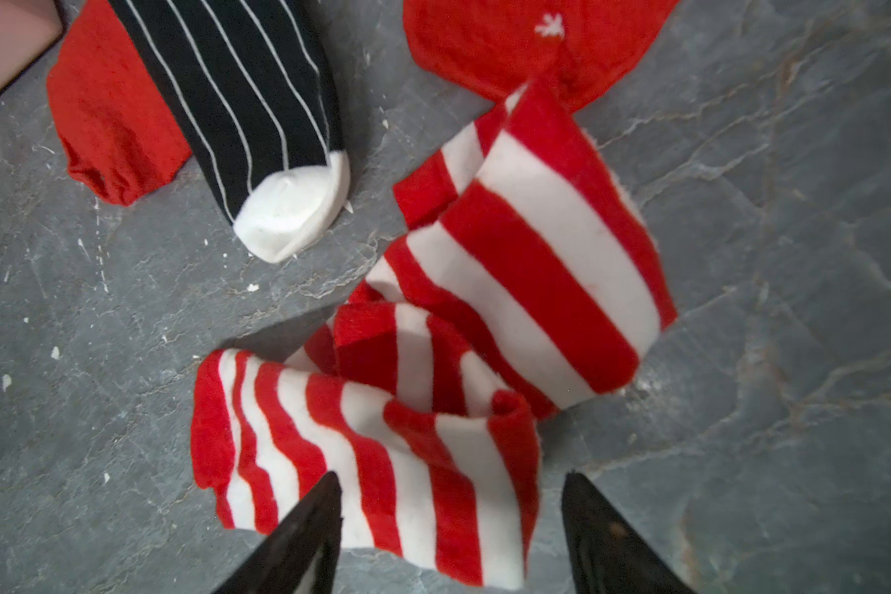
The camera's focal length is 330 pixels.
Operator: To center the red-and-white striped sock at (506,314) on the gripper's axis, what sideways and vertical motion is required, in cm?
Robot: Right: 1.3 centimetres, up: 4.2 centimetres
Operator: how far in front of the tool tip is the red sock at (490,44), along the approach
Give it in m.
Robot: Approx. 0.070 metres
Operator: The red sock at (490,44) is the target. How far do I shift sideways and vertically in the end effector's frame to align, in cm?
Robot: Right: 1.0 centimetres, up: 10.9 centimetres
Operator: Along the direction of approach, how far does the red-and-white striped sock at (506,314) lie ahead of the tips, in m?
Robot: Approx. 0.019 metres
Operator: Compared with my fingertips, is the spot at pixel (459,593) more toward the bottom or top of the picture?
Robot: Bottom
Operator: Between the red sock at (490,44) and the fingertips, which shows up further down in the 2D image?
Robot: The fingertips
